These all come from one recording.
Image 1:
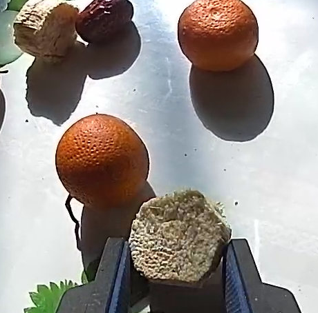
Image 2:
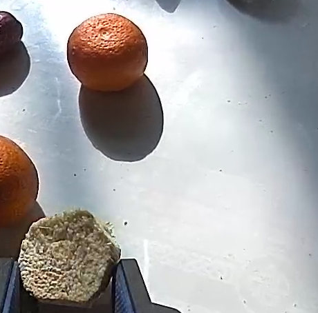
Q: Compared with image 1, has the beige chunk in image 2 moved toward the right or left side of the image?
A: Left.
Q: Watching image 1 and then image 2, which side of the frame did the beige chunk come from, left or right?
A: Right.
